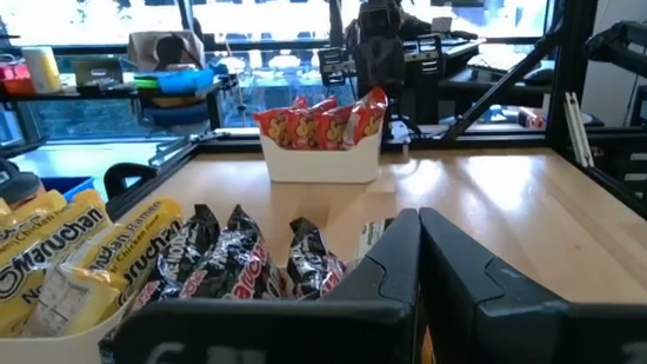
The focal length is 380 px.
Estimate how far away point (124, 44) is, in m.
3.26
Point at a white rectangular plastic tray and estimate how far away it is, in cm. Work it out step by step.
Position in the image: (344, 167)
Opposite edges: (266, 161), (378, 156)
Apparent span = √((378 - 266)² + (161 - 156)²) = 112 px
Physical span ≈ 18.2 cm
Depth = focal length × physical span / apparent span = 380 × 18.2 / 112 = 61.8 cm
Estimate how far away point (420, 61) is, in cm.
58.0
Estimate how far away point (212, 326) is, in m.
0.04
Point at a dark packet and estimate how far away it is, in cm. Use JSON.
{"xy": [314, 265], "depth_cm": 26.5}
